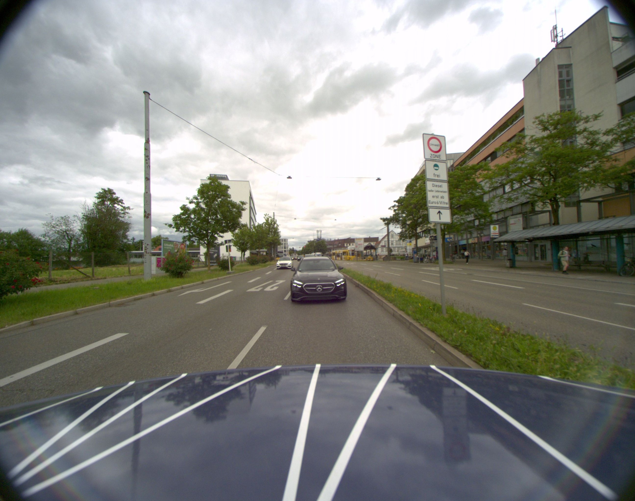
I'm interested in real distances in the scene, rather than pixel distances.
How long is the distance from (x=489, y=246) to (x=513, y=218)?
12017 millimetres

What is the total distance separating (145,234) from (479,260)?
39868 millimetres

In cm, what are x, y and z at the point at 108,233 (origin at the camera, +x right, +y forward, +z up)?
(-3568, 3789, 330)

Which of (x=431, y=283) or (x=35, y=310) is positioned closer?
(x=35, y=310)

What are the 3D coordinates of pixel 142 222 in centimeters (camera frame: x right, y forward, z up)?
(-1007, 1272, 175)

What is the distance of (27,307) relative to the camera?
6.82 meters

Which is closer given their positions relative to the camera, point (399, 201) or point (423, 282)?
point (423, 282)

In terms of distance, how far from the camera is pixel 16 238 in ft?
95.4

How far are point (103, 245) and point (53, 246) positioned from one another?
19.1 feet

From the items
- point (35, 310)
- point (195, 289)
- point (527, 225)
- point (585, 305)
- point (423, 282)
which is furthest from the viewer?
point (527, 225)

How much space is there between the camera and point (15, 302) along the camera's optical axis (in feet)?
23.9

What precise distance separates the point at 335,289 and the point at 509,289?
9425 millimetres

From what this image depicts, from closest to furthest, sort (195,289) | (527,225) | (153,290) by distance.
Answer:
(153,290)
(195,289)
(527,225)

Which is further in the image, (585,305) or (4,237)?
(4,237)

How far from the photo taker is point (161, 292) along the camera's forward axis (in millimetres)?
10359

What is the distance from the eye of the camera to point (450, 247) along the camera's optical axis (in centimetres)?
4901

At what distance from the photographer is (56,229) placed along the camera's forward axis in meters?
35.5

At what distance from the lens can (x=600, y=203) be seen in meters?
21.1

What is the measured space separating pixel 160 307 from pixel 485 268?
85.8 ft

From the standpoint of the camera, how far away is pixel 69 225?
34916mm

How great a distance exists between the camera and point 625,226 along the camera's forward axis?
1246cm

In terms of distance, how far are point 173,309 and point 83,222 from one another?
4423cm

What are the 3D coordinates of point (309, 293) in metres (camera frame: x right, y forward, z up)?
(-0.28, 6.85, -1.23)
